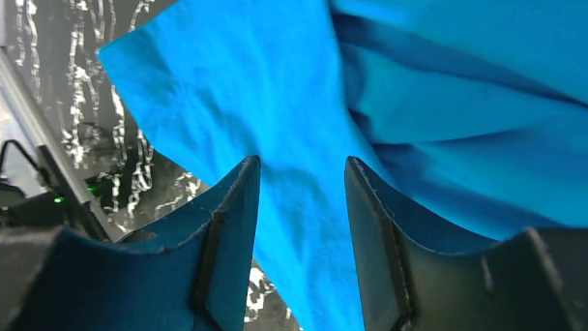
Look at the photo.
range to the cloth at column 455, row 72 from gripper tips (cm) = 7.0
